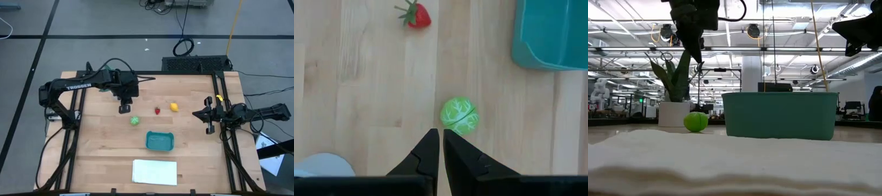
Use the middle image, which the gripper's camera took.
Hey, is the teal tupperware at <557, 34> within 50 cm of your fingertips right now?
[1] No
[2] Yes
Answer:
2
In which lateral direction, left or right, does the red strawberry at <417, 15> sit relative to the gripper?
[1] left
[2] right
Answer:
1
